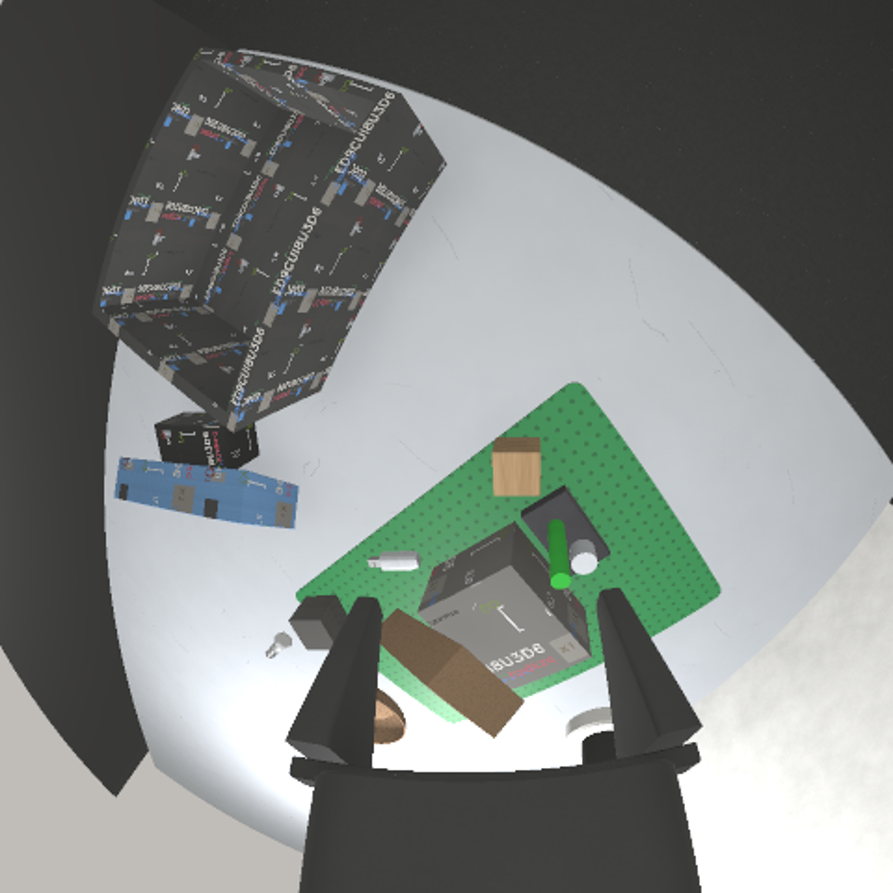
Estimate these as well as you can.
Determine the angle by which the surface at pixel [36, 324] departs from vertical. Around 0°
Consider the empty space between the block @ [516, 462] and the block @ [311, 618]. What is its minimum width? Around 20.0 centimetres
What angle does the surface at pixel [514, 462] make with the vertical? Around 87°
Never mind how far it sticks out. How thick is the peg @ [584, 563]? Around 1.9 centimetres
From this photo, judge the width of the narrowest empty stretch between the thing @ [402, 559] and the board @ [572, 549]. Around 9.3 centimetres
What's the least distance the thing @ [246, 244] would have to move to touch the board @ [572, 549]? Around 17.8 centimetres
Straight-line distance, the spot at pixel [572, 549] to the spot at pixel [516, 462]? Around 8.6 centimetres
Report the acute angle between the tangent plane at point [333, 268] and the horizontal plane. Around 90°
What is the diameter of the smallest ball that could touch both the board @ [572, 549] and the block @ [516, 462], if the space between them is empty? Around 1.5 centimetres
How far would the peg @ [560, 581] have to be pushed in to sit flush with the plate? Around 6.6 centimetres
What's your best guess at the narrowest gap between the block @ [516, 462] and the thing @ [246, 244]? Around 13.1 centimetres
